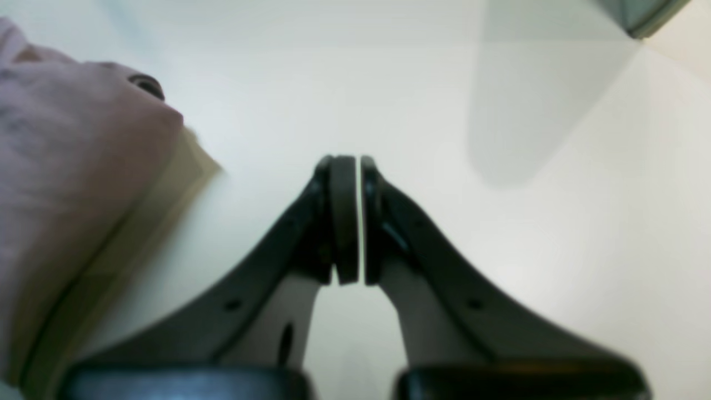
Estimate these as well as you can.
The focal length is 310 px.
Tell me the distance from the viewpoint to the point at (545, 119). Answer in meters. The distance between the lens and the point at (545, 119) is 0.276 m.
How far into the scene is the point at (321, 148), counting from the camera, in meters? The point at (321, 148) is at a depth of 0.233 m.
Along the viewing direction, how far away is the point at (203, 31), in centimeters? The point at (203, 31) appears at a camera distance of 24.3 cm.
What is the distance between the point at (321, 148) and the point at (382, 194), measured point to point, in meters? Straight-line distance, the point at (321, 148) to the point at (382, 194): 0.146 m.
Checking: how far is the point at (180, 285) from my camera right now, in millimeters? From the lens, the point at (180, 285) is about 192 mm away.
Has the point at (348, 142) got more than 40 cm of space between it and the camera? No
